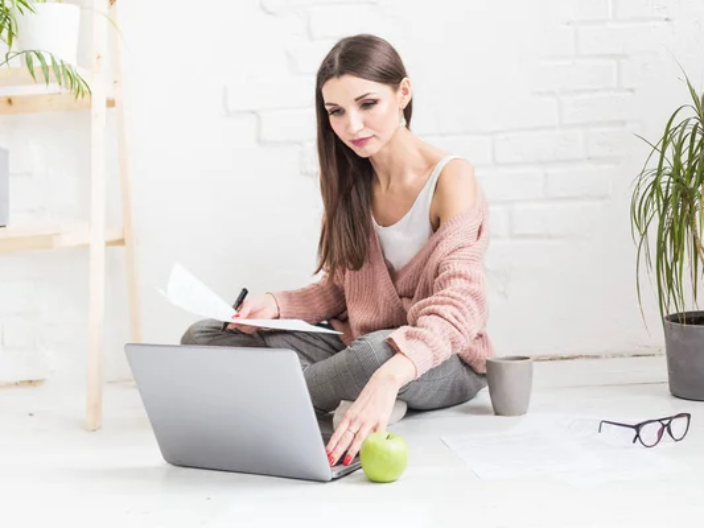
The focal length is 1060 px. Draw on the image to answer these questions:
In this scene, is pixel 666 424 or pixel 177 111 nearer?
pixel 666 424

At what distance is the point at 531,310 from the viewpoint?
8.82 feet

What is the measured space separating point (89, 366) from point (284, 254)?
64cm

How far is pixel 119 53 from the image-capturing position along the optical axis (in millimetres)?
2517

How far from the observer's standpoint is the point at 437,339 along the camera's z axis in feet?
6.10

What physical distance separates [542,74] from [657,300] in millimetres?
644

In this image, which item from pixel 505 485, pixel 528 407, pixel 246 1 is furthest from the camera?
pixel 246 1

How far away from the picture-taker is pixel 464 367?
7.15ft

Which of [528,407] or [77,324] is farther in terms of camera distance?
[77,324]

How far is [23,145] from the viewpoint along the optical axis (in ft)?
8.42

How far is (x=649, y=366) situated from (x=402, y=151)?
877mm

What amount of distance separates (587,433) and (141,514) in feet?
2.63

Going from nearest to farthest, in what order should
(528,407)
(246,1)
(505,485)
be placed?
(505,485) < (528,407) < (246,1)

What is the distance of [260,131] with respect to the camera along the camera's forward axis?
2.59 meters

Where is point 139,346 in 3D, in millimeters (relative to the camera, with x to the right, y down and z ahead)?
(-340, 132, 1691)

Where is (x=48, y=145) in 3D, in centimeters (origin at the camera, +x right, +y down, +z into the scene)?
(-74, -29, 257)

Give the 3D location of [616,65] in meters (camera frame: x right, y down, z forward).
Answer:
(0.66, -0.49, 2.62)

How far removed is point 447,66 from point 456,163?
1.77 ft

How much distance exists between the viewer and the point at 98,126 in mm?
2185

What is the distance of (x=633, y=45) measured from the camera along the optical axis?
262cm

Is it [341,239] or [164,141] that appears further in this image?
[164,141]

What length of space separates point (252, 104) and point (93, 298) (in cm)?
68

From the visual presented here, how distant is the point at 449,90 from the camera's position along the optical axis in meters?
2.61
